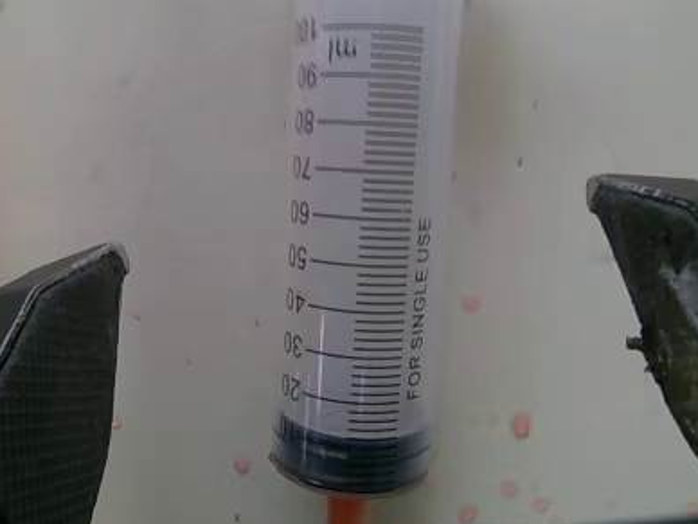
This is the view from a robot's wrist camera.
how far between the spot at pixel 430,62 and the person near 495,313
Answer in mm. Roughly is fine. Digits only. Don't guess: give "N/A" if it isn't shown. N/A
